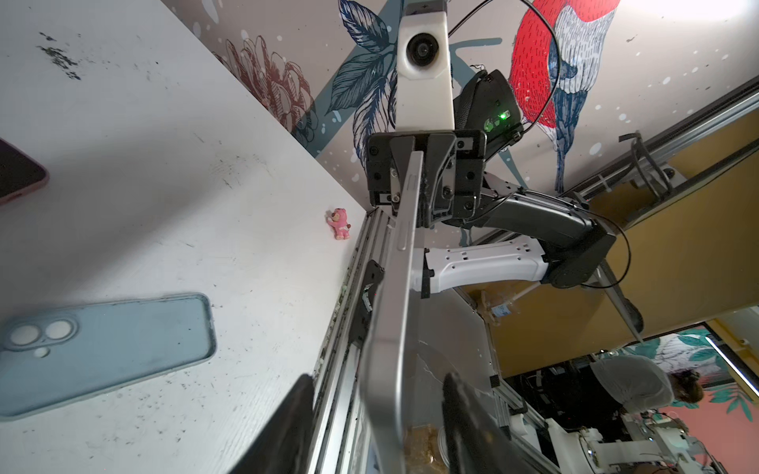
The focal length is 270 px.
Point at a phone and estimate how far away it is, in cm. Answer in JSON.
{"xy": [72, 352], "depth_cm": 22.9}
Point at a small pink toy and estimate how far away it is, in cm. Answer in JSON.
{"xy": [338, 219], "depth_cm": 56.7}
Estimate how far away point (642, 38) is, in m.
0.49
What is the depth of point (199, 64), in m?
0.53
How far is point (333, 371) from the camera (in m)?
0.41
